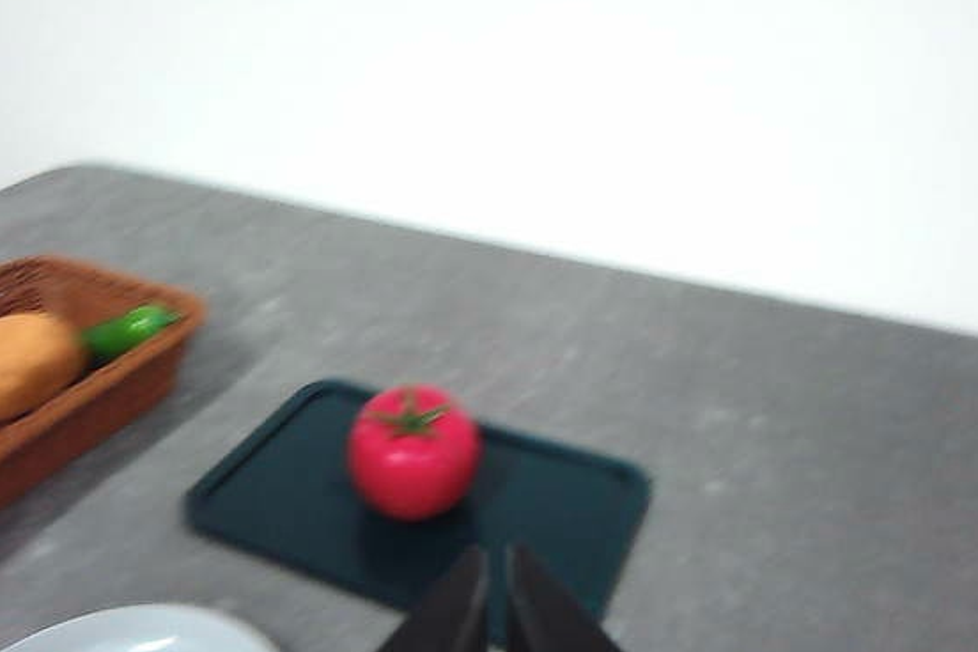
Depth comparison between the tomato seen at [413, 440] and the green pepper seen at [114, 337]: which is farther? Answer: green pepper
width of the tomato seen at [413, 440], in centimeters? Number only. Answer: 7.6
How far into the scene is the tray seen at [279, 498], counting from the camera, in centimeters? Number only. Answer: 50.5
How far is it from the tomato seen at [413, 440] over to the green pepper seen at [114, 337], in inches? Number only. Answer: 9.9
